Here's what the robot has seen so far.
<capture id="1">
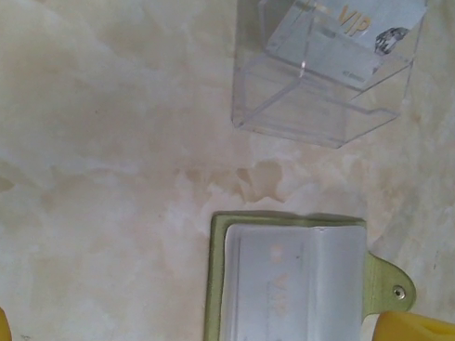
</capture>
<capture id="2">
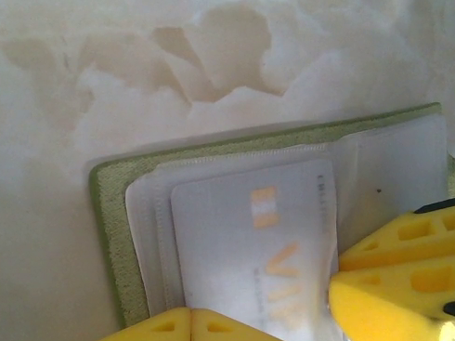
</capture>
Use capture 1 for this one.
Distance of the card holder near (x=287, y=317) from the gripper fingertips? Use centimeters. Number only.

15.2

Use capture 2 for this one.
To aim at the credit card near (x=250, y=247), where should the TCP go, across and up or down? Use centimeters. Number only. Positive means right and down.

1.7, -1.2

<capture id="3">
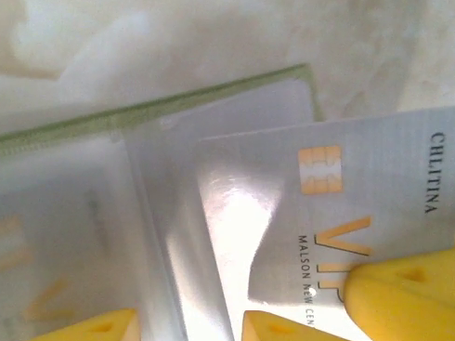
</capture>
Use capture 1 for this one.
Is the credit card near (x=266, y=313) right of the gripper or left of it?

right

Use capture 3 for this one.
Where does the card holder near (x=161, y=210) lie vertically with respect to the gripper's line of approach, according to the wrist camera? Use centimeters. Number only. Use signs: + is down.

-1.8

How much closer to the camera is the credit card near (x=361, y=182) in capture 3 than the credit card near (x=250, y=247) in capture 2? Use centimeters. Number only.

2.3

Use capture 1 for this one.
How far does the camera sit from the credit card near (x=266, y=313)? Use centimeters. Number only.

21.8

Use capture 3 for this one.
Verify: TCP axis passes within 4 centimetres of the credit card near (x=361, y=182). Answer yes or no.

No

